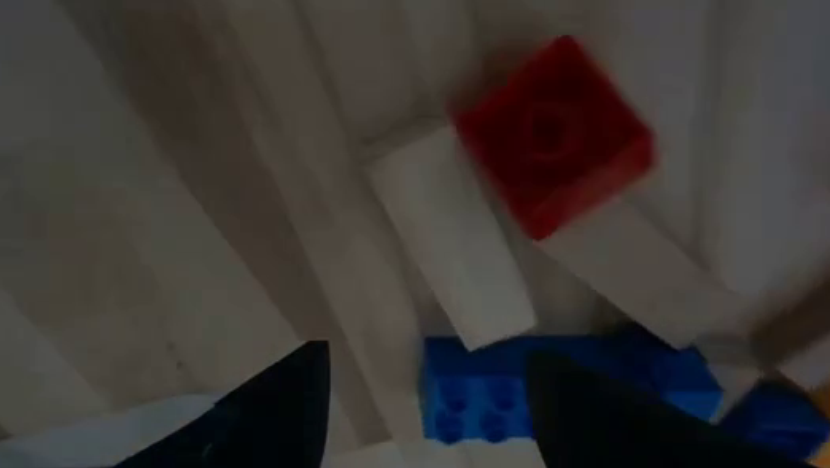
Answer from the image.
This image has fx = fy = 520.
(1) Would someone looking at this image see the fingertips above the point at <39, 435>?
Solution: yes
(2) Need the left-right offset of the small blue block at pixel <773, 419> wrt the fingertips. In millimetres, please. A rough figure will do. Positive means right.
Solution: 133
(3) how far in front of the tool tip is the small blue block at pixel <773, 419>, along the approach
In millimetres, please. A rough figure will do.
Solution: 63
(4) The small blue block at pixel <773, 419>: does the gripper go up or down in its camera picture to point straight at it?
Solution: down
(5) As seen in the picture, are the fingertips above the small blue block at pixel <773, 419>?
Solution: yes
